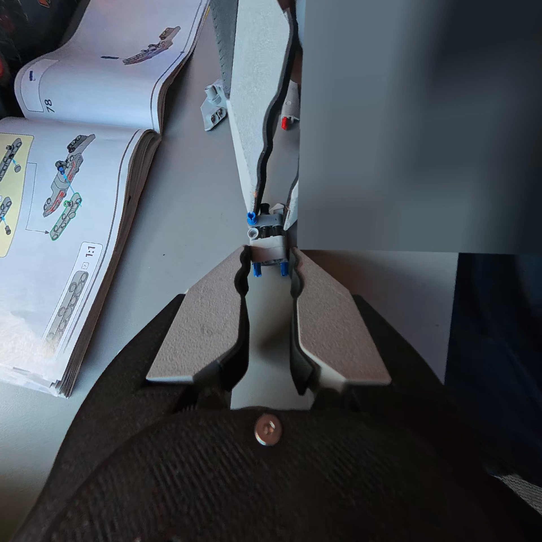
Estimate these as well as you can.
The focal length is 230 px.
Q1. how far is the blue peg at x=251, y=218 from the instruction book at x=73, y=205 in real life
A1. Around 13 cm

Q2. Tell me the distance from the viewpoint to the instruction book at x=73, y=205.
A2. Around 16 cm

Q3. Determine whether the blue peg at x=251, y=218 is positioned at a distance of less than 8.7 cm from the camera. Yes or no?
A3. No

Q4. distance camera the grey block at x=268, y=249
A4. Around 14 cm

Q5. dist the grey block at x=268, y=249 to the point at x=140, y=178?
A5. Around 12 cm

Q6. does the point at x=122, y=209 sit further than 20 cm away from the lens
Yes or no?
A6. No

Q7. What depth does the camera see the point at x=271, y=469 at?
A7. Around 4 cm

